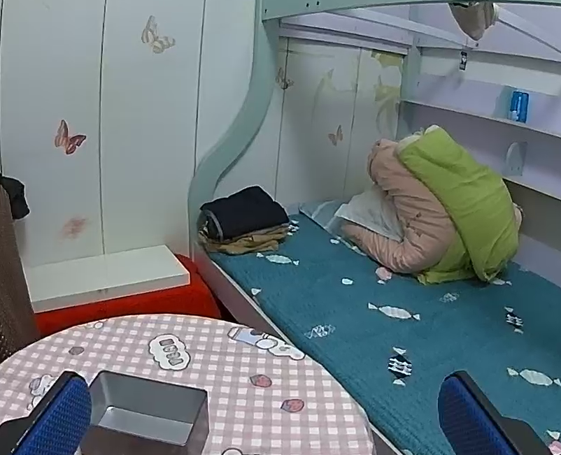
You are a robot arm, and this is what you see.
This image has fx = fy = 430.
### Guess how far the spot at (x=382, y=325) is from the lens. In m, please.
Approx. 1.27 meters

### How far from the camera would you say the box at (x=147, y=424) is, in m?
Approx. 0.49 meters

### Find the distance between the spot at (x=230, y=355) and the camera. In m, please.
Approx. 0.65 meters

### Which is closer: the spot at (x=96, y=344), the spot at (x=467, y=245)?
The spot at (x=96, y=344)

